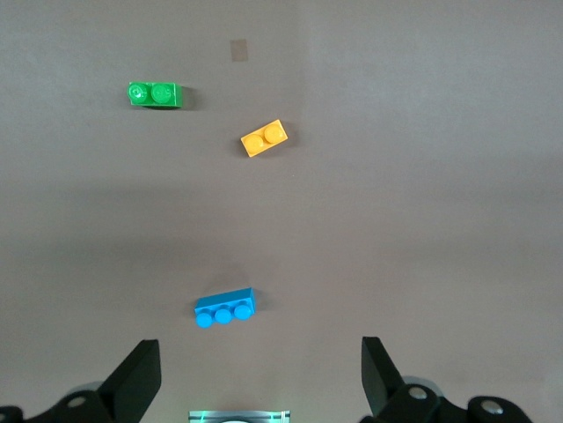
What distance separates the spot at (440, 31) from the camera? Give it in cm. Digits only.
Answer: 50.4
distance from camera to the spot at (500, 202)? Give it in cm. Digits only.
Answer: 57.6
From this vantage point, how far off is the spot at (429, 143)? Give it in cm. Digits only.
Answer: 54.5
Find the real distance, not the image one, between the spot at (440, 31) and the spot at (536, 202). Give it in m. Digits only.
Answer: 0.330
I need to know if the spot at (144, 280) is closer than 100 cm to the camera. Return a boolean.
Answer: true
